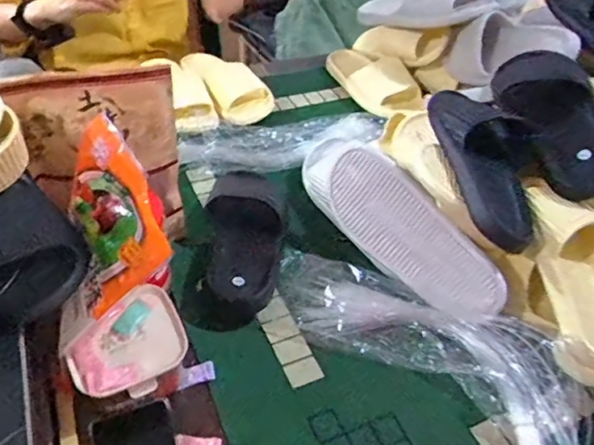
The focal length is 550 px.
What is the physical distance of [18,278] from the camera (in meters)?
0.533

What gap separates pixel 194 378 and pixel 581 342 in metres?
0.406

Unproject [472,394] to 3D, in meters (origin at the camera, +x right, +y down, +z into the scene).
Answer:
(0.190, 0.186, 0.594)

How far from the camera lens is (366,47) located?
3.584 ft

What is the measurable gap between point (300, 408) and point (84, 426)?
0.217m

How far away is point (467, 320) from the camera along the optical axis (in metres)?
0.629

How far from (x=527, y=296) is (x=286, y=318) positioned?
29.5 cm

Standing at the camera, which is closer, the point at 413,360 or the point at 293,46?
the point at 413,360

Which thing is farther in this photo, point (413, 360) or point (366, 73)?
point (366, 73)

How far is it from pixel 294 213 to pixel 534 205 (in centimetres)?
31.8

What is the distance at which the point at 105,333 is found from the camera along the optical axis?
55.0cm

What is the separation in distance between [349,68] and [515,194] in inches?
21.31

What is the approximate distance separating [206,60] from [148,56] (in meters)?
0.201

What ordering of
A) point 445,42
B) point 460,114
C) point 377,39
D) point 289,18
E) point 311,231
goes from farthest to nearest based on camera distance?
point 289,18
point 377,39
point 445,42
point 311,231
point 460,114

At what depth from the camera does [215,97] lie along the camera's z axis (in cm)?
96.2

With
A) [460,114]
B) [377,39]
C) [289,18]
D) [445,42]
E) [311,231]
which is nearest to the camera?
[460,114]

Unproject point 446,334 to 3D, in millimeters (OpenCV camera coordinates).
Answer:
(171, 129, 627)

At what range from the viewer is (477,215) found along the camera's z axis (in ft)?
1.925

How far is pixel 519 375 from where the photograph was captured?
1.938 ft

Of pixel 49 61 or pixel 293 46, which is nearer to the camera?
pixel 49 61

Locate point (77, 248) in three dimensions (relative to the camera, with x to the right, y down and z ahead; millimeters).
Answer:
(-224, 27, 558)

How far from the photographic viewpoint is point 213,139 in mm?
849

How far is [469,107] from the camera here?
2.313 ft
